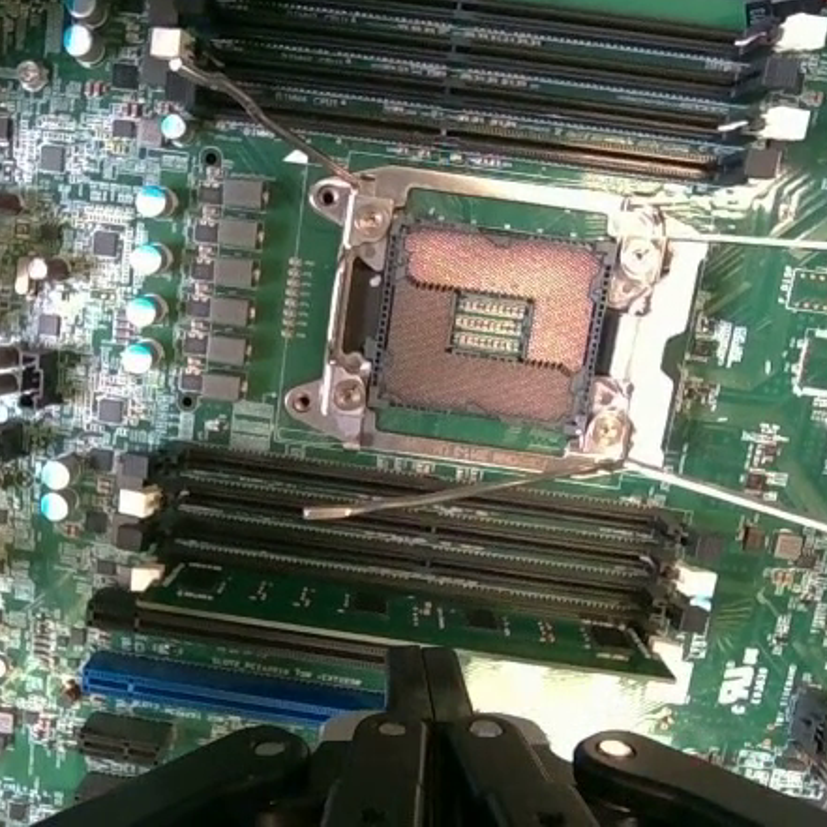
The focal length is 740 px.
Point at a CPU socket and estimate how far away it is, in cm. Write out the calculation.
Position in the image: (499, 329)
Opposite edges: (331, 301), (664, 344)
Apparent size = √((664 - 331)² + (344 - 301)²) = 336 px
Real size ≈ 8.7 cm
Distance from the camera = focal length · real size / apparent size = 740 · 8.7 / 336 = 19.2 cm
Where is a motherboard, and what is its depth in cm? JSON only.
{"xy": [625, 227], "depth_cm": 19.3}
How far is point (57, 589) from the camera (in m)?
0.219
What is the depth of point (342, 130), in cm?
19.2
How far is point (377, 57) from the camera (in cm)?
18.8
